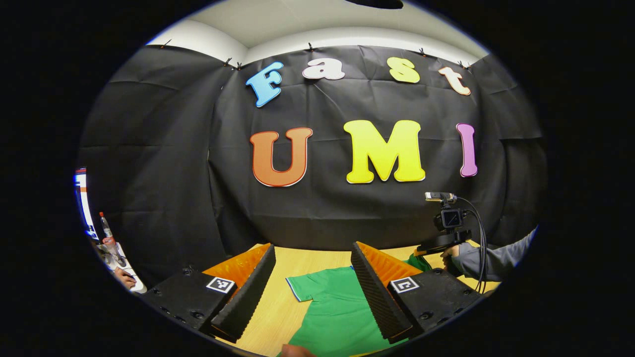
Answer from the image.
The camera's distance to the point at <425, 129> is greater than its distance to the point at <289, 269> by 88 millimetres.
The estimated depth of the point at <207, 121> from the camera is 711 millimetres.
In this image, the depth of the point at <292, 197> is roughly 667 millimetres.
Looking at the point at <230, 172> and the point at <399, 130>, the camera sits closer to the point at <399, 130>.
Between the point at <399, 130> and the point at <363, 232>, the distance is 521 millimetres.
